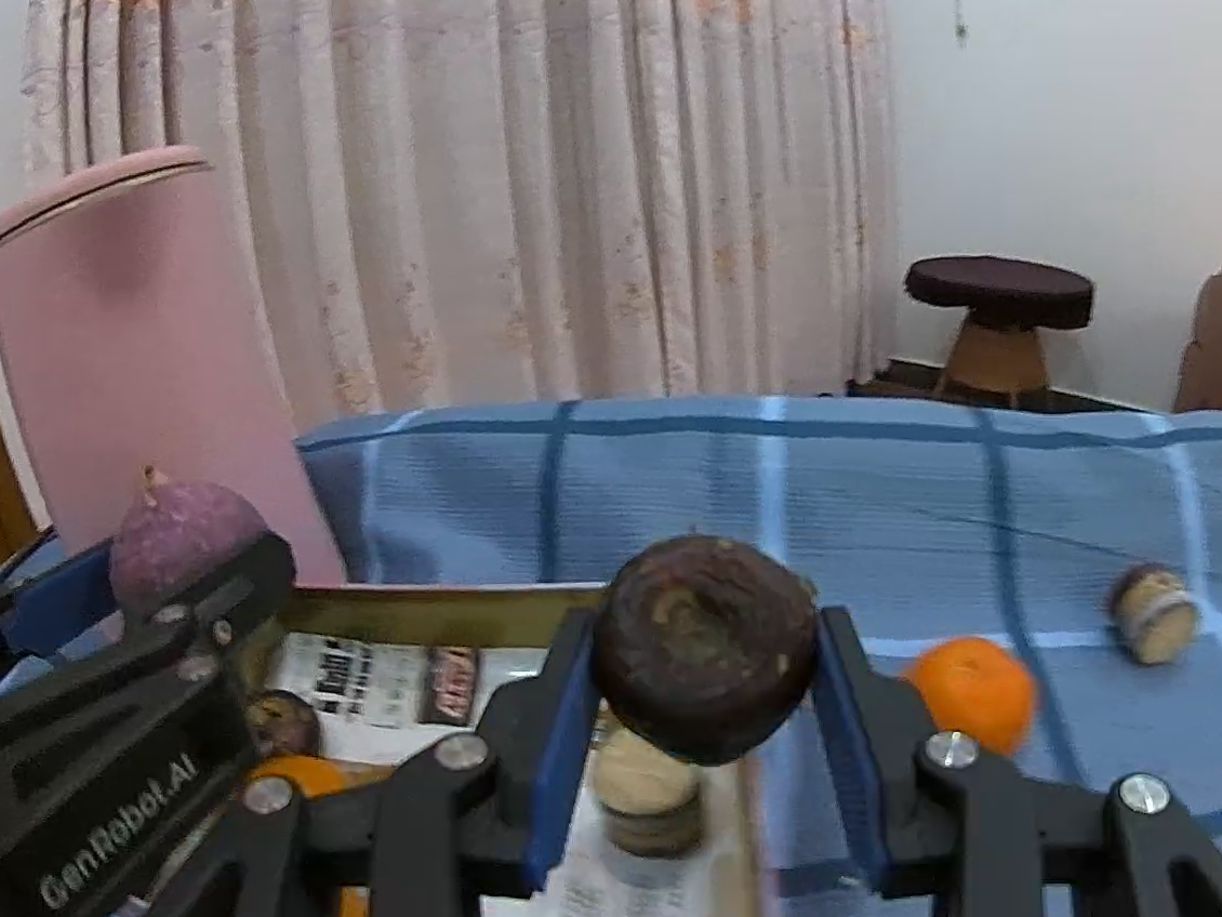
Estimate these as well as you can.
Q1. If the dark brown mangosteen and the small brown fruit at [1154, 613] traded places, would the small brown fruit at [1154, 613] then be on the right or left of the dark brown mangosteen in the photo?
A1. left

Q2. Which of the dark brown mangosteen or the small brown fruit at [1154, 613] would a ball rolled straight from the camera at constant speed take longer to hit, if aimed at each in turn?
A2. the small brown fruit

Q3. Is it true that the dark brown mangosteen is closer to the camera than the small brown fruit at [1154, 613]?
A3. yes

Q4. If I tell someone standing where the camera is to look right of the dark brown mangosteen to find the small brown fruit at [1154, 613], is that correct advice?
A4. yes

